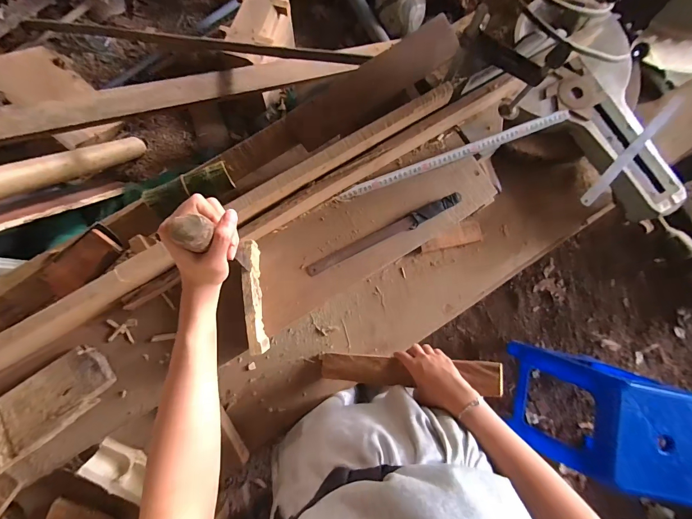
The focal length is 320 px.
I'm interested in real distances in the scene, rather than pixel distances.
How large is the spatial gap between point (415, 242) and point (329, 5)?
1498 millimetres

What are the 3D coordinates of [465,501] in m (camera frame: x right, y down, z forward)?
(0.089, 0.180, 0.240)

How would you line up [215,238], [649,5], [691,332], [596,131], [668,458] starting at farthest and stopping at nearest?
[691,332], [668,458], [596,131], [649,5], [215,238]

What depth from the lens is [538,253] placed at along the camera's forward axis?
692 mm

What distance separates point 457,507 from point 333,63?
115.5 centimetres

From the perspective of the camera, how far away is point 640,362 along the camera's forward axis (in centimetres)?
125.4

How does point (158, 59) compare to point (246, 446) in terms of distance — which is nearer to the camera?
point (246, 446)

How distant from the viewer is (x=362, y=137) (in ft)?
1.704

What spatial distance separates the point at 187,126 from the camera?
4.382 ft

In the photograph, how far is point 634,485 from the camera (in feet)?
2.529

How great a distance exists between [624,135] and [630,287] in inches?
37.01

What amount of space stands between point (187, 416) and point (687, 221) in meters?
1.818

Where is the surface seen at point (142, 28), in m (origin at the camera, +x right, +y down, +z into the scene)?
(-0.929, -1.055, 1.475)

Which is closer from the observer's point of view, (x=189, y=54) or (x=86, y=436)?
(x=86, y=436)

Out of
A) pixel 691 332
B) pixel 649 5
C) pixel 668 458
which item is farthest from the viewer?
pixel 691 332

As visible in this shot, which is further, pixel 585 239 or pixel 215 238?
pixel 585 239

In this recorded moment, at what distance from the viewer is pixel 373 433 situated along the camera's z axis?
0.379 m

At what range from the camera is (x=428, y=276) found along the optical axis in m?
0.661

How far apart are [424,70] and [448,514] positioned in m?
0.715

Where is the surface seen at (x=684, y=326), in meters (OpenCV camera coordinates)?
(1.343, 0.264, 1.279)

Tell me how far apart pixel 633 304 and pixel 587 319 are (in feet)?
0.650

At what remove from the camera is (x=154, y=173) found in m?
1.274

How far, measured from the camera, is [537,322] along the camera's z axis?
125.4cm
